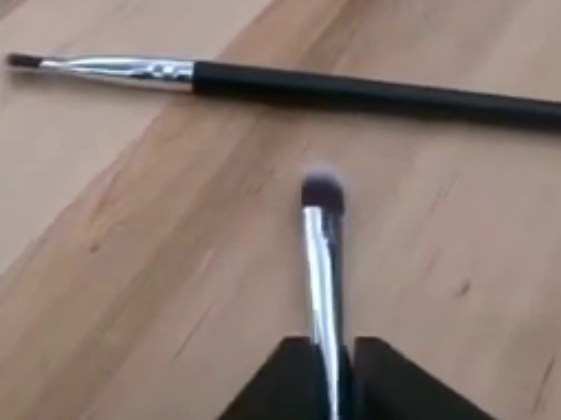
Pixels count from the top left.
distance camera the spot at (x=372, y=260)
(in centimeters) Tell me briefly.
11.0 centimeters or so.

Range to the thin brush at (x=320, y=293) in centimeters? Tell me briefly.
It's roughly 10.6 centimeters from the lens.

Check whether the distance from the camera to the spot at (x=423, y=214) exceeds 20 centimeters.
no

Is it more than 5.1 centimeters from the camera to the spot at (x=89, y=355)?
yes

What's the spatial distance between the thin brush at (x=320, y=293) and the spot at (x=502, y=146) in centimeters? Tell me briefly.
That's roughly 4.1 centimeters.

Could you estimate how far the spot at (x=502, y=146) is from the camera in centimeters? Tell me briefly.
It's roughly 12.0 centimeters from the lens.

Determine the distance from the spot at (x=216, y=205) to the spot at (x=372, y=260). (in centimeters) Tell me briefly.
Looks like 2.6 centimeters.

